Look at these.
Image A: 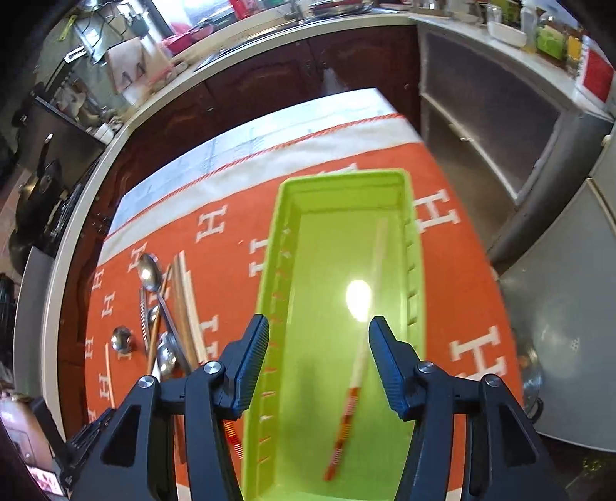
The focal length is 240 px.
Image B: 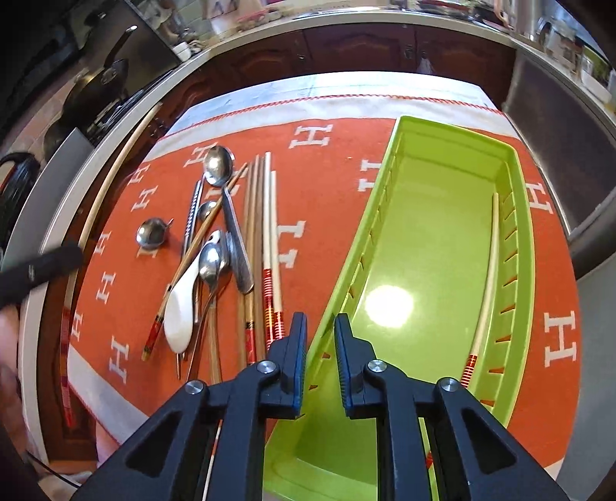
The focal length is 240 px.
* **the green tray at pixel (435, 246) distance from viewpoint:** 166 millimeters.
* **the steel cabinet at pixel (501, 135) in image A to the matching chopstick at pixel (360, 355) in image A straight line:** 598 millimeters.
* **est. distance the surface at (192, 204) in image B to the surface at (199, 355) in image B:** 169 millimeters.
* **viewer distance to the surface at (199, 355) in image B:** 168 millimeters.
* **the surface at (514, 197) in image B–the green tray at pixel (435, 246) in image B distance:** 88 millimeters.
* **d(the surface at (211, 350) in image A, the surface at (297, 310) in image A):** 105 millimeters.
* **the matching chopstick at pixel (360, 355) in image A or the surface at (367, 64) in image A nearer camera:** The matching chopstick at pixel (360, 355) in image A.
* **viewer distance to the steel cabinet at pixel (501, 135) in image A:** 378 millimeters.
